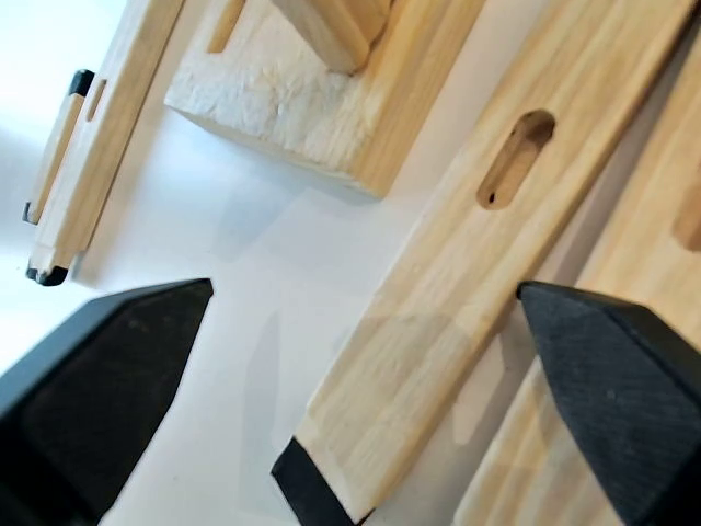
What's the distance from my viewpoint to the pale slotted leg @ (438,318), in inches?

4.1 in

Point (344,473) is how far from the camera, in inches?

4.2 in

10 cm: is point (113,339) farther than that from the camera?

No

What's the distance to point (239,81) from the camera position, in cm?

15.4 cm

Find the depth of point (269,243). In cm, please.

16.2 cm

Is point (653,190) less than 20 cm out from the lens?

Yes

